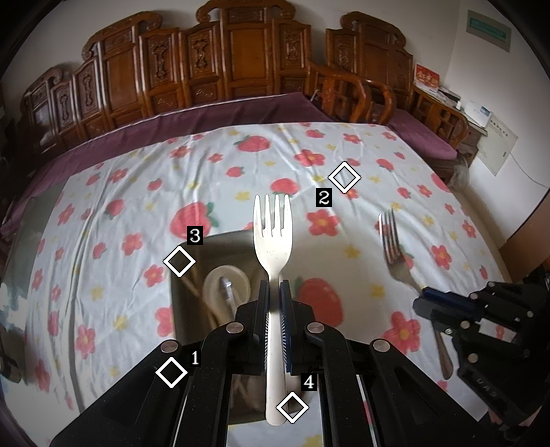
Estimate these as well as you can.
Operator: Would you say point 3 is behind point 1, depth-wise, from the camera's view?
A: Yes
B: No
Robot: A
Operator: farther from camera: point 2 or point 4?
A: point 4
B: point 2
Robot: B
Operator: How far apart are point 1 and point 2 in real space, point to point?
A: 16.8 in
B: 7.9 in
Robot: A
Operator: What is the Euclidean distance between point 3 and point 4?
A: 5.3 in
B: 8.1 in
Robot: B
